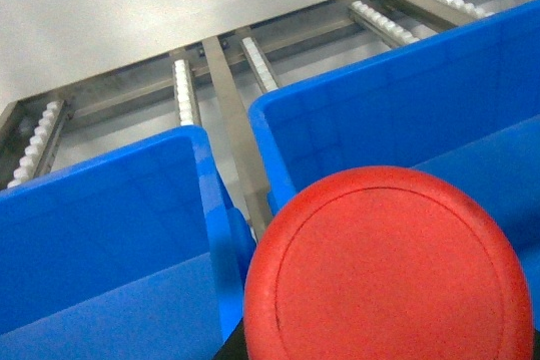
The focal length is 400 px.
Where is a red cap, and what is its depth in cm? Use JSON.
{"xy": [385, 277], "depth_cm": 6.9}
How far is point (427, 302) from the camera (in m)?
0.07
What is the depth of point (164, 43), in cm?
93.4
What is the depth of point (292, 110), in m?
0.39
